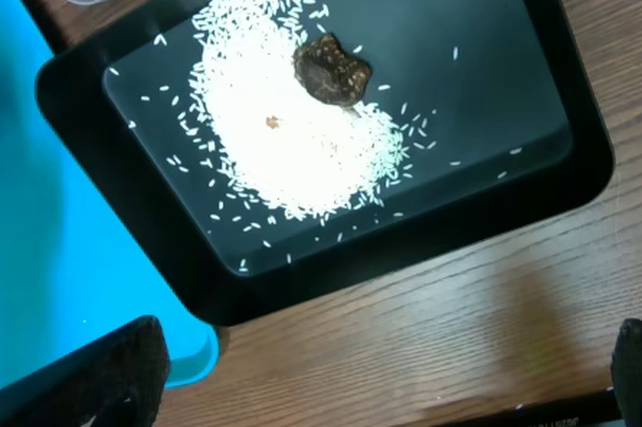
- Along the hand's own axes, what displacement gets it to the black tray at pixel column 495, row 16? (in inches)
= right by 2.2, then up by 1.7, then forward by 7.4
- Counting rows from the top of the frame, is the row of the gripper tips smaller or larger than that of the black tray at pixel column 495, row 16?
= Larger.
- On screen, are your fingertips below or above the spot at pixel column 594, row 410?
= Above.
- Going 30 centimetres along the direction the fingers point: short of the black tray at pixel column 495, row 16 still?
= No.
